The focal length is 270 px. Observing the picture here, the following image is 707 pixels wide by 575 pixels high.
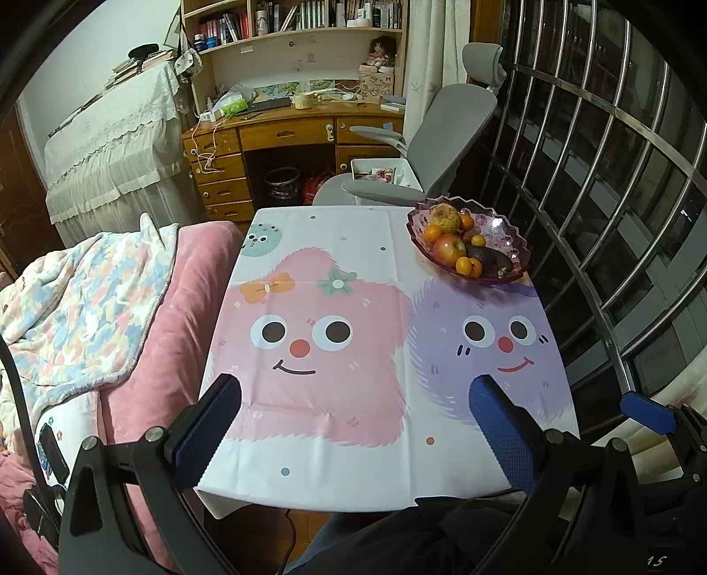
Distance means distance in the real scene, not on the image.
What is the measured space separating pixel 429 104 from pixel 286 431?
1.222 meters

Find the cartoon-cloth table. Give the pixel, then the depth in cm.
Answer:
[335, 424], 37.3 cm

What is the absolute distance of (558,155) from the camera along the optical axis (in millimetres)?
502

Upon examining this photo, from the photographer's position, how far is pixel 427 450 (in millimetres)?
346

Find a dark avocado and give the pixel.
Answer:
(489,258)

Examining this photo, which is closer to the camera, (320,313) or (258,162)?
(320,313)

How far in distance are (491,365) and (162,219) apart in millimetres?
1834

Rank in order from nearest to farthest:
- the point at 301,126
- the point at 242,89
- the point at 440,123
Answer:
the point at 440,123, the point at 301,126, the point at 242,89

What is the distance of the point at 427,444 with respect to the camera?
1.154 ft

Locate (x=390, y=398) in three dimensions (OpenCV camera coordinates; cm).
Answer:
(6.0, 15.1, 39.7)

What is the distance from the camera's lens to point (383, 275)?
0.544m

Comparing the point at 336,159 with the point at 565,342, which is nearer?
the point at 565,342

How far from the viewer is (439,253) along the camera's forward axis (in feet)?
1.655

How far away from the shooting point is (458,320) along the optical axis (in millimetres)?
479

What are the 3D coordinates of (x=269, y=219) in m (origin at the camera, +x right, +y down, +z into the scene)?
(-0.214, -0.208, 0.659)

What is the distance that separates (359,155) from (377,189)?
0.712 m

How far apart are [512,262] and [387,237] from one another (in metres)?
0.288

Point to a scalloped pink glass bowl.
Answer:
(508, 230)

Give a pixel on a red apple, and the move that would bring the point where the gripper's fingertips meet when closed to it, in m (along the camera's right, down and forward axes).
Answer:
(449, 247), offset (0.186, -0.134, 0.360)

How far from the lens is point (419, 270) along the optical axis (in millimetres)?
553

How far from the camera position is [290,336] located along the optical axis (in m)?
0.462
